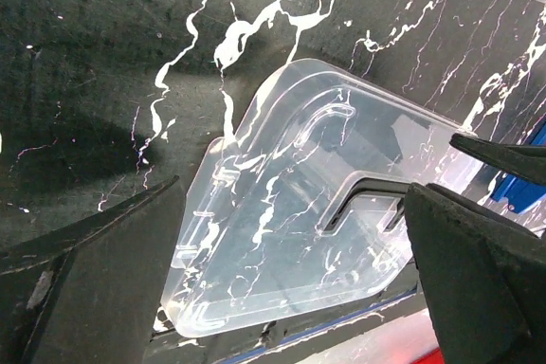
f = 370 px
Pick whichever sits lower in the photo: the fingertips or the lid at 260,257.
The lid at 260,257.
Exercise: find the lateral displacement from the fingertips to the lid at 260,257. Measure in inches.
Left: 0.9 in.
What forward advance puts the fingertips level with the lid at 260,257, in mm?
14 mm.
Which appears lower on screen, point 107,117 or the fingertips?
The fingertips.
